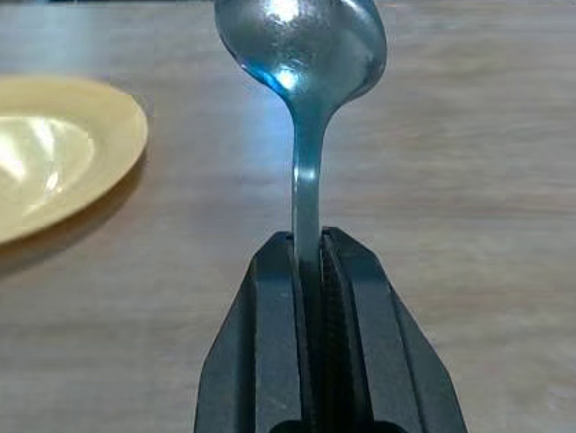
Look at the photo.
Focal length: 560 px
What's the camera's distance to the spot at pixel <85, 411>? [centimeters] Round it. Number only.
19
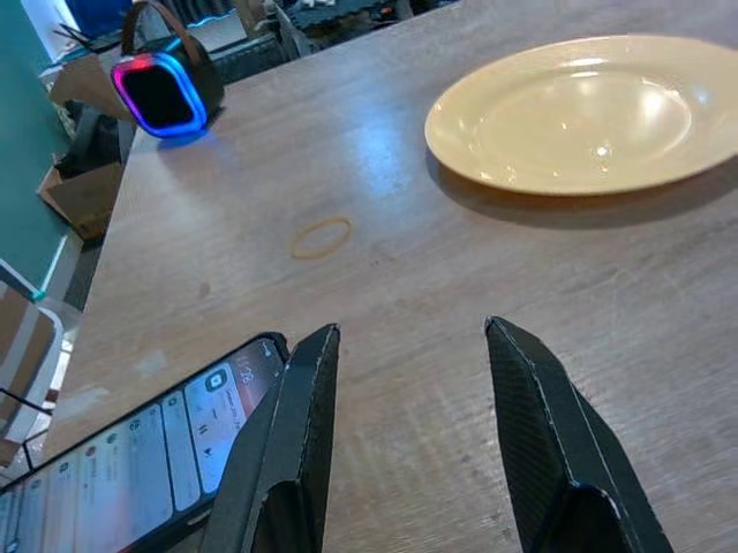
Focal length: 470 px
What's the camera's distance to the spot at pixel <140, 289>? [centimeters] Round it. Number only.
32
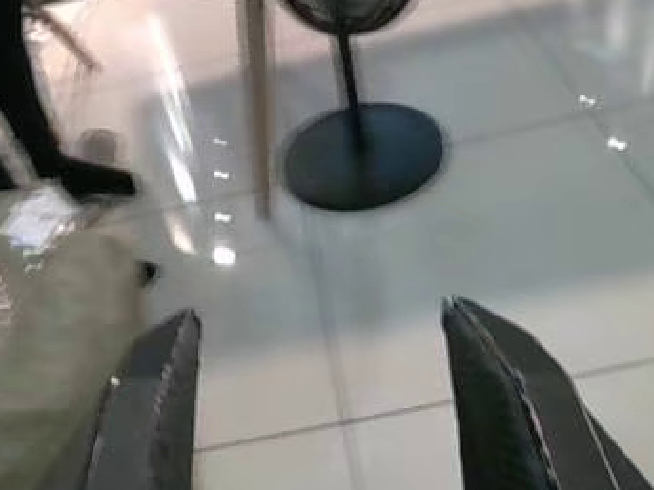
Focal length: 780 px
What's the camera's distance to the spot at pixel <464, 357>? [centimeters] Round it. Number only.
10
